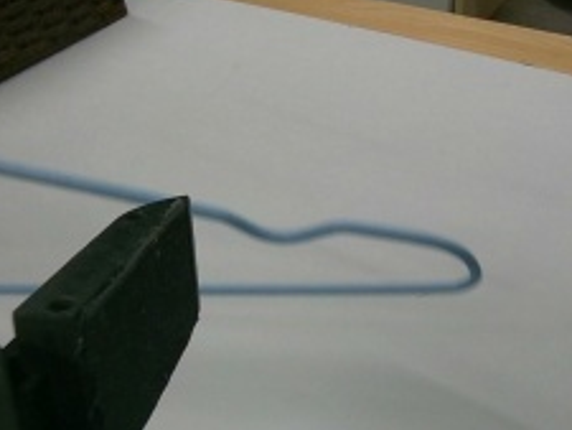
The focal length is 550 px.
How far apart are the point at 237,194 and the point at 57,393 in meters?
0.263

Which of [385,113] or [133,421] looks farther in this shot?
[385,113]

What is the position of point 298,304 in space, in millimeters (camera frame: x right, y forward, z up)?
(7, 267, -42)

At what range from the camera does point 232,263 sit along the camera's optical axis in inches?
11.55

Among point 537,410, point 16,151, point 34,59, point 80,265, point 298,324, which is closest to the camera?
point 80,265

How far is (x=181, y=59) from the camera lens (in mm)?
464

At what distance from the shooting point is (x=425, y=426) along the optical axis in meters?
0.213

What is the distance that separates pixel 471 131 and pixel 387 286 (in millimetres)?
133

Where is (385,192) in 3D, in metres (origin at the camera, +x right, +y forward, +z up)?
(0.057, 0.312, 0.013)

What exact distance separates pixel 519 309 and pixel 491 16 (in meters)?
1.584

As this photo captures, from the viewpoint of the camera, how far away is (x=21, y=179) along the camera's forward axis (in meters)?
0.375

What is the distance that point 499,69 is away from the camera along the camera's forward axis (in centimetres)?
38.2

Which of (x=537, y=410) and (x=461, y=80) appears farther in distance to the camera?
(x=461, y=80)

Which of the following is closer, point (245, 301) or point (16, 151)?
point (245, 301)

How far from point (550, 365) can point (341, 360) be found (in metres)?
0.088

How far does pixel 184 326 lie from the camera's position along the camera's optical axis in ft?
0.321

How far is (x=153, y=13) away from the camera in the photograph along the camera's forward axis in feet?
1.773

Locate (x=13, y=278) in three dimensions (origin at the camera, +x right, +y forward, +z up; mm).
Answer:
(-141, 313, -33)

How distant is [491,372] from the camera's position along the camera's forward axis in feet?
0.730

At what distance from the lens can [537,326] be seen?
0.233 metres

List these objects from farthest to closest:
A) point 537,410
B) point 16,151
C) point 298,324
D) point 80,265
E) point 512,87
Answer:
1. point 16,151
2. point 512,87
3. point 298,324
4. point 537,410
5. point 80,265

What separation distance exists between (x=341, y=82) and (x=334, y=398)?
0.245m

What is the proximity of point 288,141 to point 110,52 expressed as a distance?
22.1 cm
